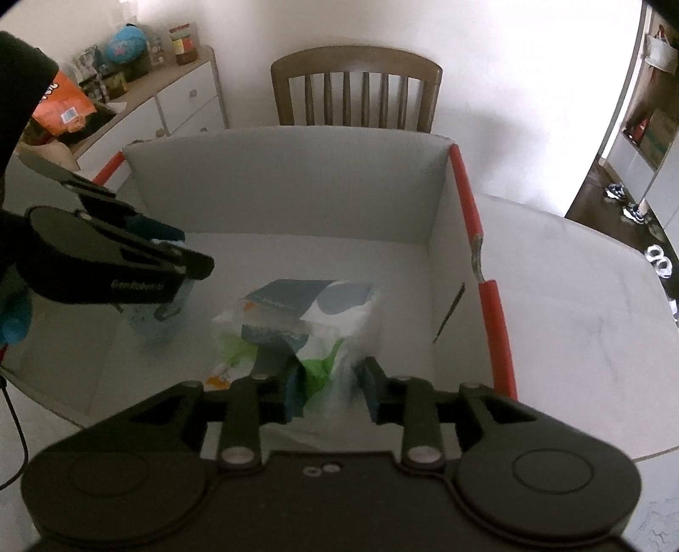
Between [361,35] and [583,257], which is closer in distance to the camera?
[583,257]

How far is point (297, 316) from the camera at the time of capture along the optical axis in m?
0.150

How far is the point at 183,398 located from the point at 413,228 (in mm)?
232

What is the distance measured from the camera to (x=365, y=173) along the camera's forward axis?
0.737ft

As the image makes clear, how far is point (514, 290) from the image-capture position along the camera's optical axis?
9.92 inches

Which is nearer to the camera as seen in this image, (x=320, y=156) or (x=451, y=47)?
(x=320, y=156)

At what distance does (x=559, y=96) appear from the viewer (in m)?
0.620

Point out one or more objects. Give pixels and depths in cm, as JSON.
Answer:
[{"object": "plastic bag", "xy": [335, 319], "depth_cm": 14.6}]

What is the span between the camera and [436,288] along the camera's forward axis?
228 millimetres

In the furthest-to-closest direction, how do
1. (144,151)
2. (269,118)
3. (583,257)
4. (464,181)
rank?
(269,118) > (583,257) > (144,151) > (464,181)

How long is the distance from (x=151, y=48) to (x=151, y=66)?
68 millimetres

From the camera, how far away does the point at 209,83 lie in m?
0.783

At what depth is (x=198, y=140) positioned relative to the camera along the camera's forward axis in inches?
8.27

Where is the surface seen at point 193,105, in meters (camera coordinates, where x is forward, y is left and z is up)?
(0.749, 0.411, 0.548)

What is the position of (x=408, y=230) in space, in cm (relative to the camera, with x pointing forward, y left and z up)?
(26.7, -6.6, 5.3)

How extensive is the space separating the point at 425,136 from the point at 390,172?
0.128 feet

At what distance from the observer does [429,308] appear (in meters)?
0.244

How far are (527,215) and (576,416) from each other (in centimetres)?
22.7
